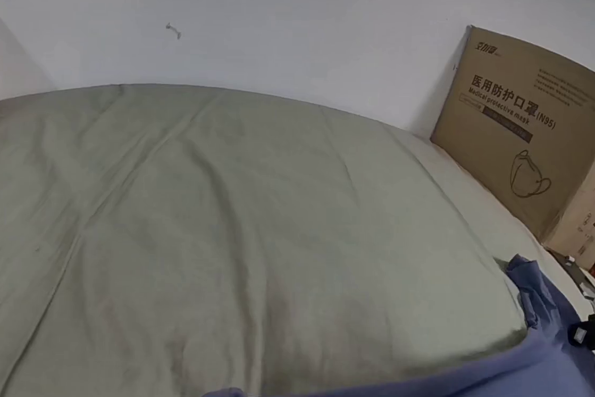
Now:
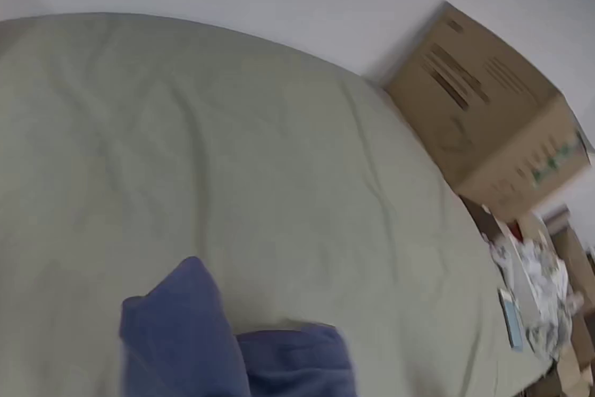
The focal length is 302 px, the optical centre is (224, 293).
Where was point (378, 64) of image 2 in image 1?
[420, 113]
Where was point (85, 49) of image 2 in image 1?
[88, 115]
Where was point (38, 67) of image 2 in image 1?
[25, 136]
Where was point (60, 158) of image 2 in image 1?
[23, 260]
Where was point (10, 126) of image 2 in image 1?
out of view
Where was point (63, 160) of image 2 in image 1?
[27, 263]
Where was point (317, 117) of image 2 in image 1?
[392, 177]
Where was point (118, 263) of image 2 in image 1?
out of view
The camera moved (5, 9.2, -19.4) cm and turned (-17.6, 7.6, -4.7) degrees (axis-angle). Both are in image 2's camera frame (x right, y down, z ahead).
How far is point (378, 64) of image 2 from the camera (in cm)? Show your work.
Same point in image 1: (420, 113)
Lens distortion: too large to triangulate
Depth by eye ≈ 87.8 cm
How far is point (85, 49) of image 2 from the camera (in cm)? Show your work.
Same point in image 1: (88, 115)
Lens distortion: too large to triangulate
Depth by eye ≈ 49.4 cm
